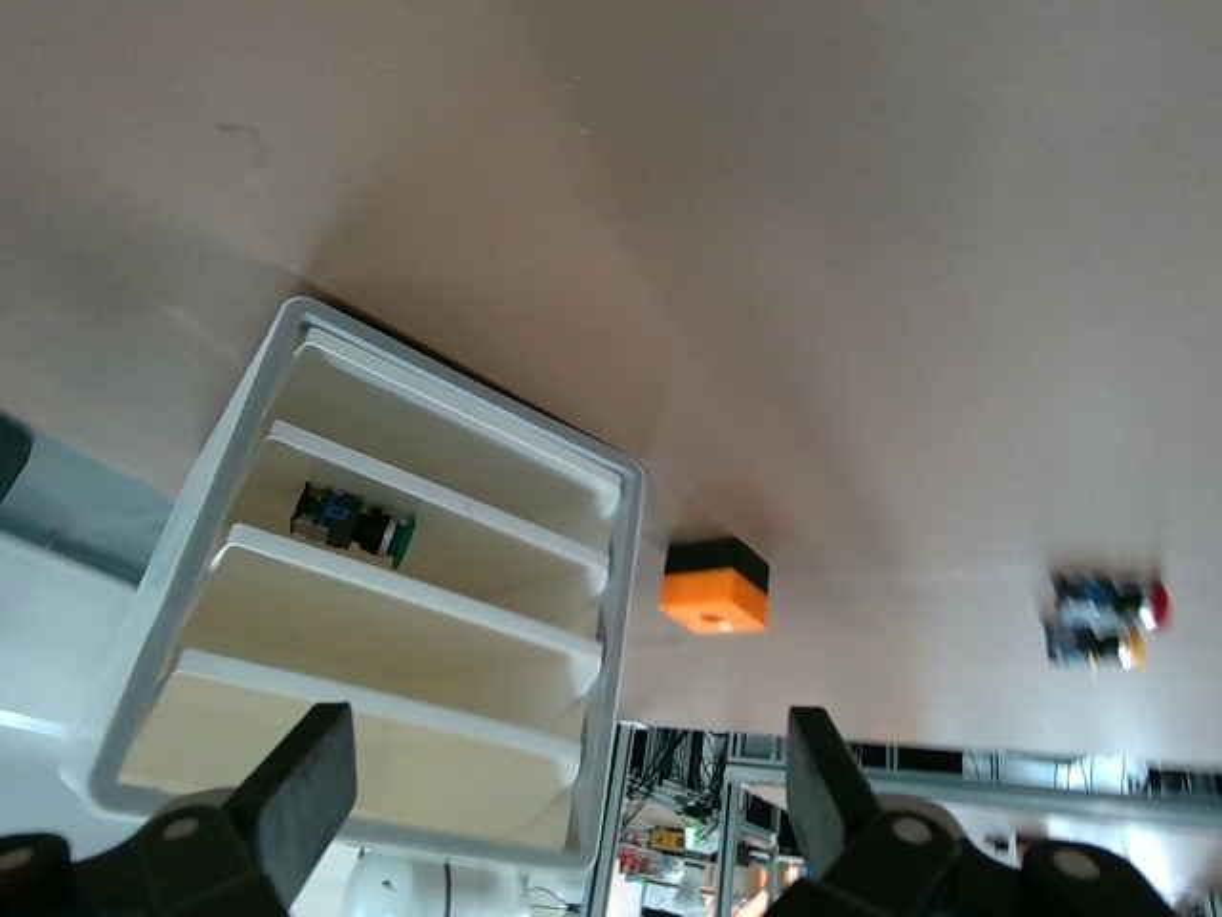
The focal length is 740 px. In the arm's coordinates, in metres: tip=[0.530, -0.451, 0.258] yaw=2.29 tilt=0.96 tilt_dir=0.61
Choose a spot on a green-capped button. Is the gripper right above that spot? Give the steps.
Green-capped button: at (354, 522)
Going straight down, the gripper lands at: (676, 61)
Offset right in the picture ≈ -0.193 m
Offset up in the picture ≈ -0.271 m
Picture right, in the arm's axes = (cos(yaw), sin(yaw)) = (cos(2.29), sin(2.29)) = (-0.659, 0.752)
Picture up, in the arm's axes = (-sin(yaw), cos(yaw)) = (-0.752, -0.659)
Move = offset right · picture right + offset up · picture up = -0.193 · (-0.659, 0.752) + (-0.271) · (-0.752, -0.659) = (0.331, 0.033) m
Goal = tip + move = (0.530, -0.451) + (0.331, 0.033) = (0.861, -0.418) m
Length of the move = √(0.331² + 0.033²) = 0.333 m
Lined up (within 0.02 m)? 0.333 ≥ 0.02, so no
